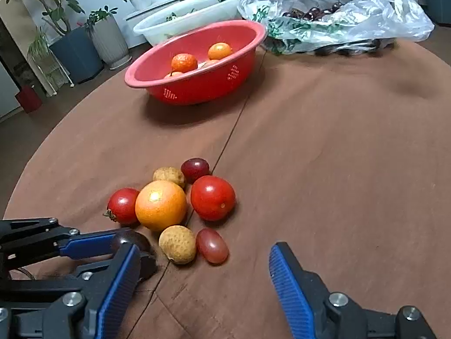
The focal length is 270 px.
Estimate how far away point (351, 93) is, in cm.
24.2
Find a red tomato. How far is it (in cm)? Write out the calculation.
Position in the image: (212, 196)
Endpoints: (197, 179), (226, 214)
Apparent size = sqrt((226 - 197)^2 + (214 - 179)^2) = 45 px
True size: about 3.2 cm
Depth = focal length * true size / apparent size = 270 * 3.2 / 45 = 19.2 cm
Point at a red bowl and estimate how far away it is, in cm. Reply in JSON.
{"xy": [210, 82], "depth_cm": 27.6}
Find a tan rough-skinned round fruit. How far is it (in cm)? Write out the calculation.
Position in the image: (176, 241)
Endpoints: (177, 225), (177, 264)
Apparent size = 264 - 225 = 39 px
True size: about 2.6 cm
Depth = focal length * true size / apparent size = 270 * 2.6 / 39 = 18.0 cm
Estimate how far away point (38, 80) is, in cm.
259.5
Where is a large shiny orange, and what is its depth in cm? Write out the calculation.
Position in the image: (162, 202)
Endpoints: (135, 205), (186, 205)
Apparent size = 186 - 135 = 51 px
True size: about 3.8 cm
Depth = focal length * true size / apparent size = 270 * 3.8 / 51 = 20.1 cm
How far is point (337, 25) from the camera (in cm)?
25.2
